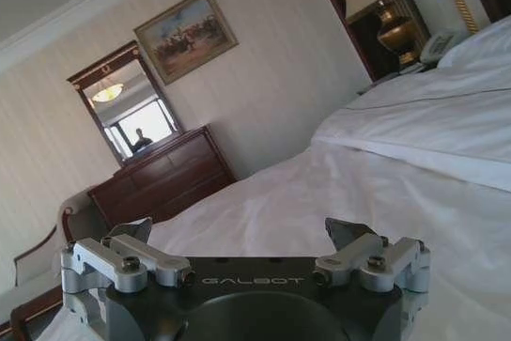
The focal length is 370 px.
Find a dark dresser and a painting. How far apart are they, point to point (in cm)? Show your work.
Dark dresser: at (187, 170), depth ≈ 309.3 cm
Painting: at (190, 34), depth ≈ 346.3 cm
Offset in the image plane ≈ 125.4 cm
Depth offset = 346.3 - 309.3 = 37.0 cm
Distance = sqrt(offset in the image plane^2 + depth offset^2) = sqrt(125.4^2 + 37.0^2) = 130.7 cm
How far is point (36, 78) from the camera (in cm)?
351.6
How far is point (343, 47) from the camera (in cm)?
345.2
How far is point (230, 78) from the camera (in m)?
3.497
